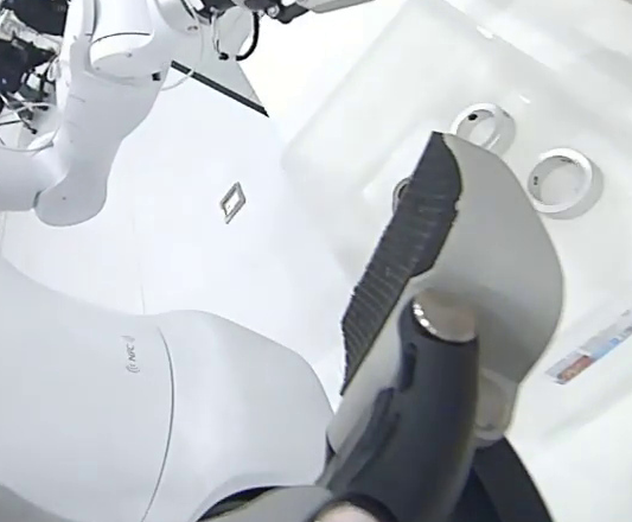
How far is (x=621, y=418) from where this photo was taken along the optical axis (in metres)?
0.41

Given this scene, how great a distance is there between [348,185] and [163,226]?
175.9 centimetres

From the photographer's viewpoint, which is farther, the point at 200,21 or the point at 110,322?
the point at 110,322

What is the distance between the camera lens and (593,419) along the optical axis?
0.42m

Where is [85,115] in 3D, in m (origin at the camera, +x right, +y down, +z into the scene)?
(-0.244, -0.147, 0.557)

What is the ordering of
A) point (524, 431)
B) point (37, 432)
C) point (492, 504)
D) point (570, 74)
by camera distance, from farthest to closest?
point (570, 74) → point (524, 431) → point (37, 432) → point (492, 504)

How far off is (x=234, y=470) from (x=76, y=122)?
14.71 inches

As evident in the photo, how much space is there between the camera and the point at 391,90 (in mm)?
626

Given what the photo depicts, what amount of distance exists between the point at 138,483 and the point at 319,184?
0.37 m

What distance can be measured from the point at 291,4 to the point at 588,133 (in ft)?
0.78

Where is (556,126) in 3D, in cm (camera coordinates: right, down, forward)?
(18.0, -10.3, 48.6)

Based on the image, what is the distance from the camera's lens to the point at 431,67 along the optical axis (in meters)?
0.60

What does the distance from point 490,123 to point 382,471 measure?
49.1 cm

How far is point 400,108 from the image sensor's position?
0.61 m

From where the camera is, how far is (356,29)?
2.320ft

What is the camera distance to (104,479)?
1.378 ft

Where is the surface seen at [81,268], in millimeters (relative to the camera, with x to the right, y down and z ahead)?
(-1182, 79, 2720)

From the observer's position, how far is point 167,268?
2116 mm

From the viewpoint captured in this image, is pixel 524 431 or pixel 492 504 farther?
pixel 524 431

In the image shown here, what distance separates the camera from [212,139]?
7.065 ft

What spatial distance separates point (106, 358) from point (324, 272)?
1031mm

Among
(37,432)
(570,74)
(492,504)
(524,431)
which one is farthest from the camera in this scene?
(570,74)

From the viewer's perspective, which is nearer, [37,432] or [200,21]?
[37,432]
